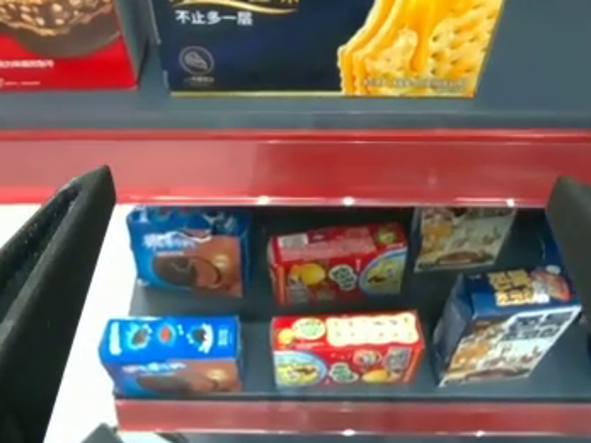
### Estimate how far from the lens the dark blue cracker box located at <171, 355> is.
46.4 centimetres

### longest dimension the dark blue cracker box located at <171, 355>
11.6 centimetres

